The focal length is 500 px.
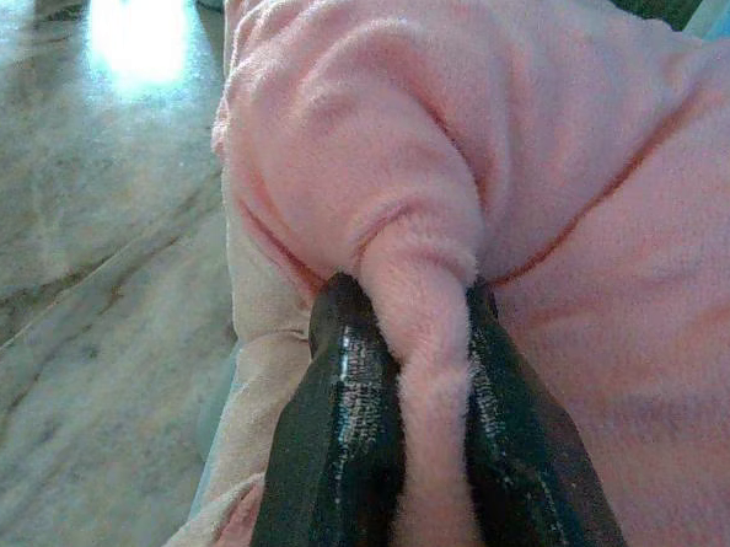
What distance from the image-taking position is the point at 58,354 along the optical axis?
15.47 inches

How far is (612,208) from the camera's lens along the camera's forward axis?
3.82 inches

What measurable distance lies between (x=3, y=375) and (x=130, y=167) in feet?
0.86

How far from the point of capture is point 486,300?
72mm

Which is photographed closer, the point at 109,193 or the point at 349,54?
the point at 349,54

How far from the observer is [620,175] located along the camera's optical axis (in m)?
0.10

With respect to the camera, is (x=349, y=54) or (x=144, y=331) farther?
(x=144, y=331)

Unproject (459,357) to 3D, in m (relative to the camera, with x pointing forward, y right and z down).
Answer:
(0.061, 0.011, 0.010)

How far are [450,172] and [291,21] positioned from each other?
0.172ft

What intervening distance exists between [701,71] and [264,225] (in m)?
0.11

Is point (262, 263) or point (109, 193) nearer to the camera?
point (262, 263)

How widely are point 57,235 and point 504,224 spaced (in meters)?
0.48

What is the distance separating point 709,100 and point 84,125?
2.036ft

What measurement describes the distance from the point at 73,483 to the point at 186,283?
0.629 feet

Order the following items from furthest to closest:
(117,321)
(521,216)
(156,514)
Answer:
(117,321), (156,514), (521,216)

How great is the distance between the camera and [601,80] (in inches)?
4.02

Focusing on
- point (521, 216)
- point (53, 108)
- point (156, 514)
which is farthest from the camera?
point (53, 108)

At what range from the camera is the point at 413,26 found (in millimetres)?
87

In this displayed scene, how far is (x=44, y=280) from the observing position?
0.43 m

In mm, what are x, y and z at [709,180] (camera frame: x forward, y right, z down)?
(97, 69, -19)

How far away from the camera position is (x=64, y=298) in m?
0.42

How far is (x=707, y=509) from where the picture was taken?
73 millimetres

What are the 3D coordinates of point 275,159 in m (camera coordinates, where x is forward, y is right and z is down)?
(0.085, -0.015, -0.020)
